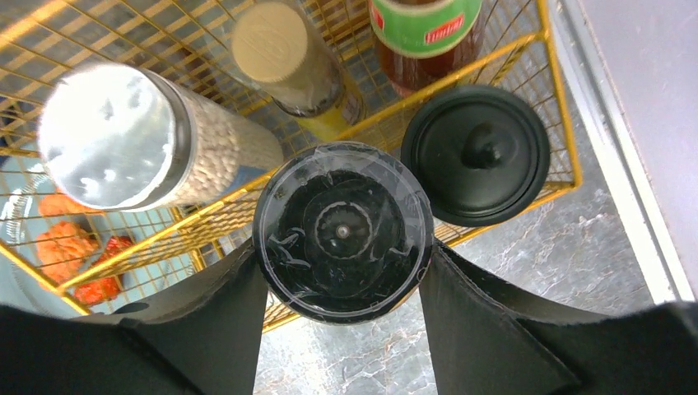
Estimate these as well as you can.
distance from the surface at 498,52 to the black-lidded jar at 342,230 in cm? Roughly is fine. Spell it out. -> ten centimetres
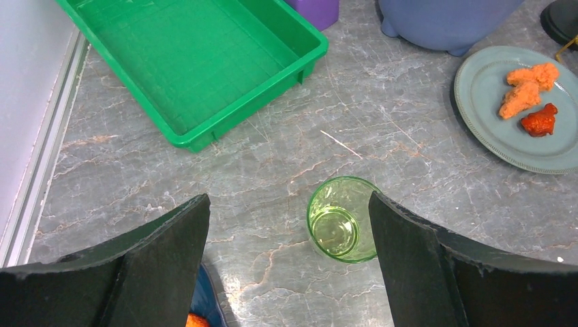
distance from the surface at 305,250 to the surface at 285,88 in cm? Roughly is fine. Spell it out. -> twenty-two centimetres
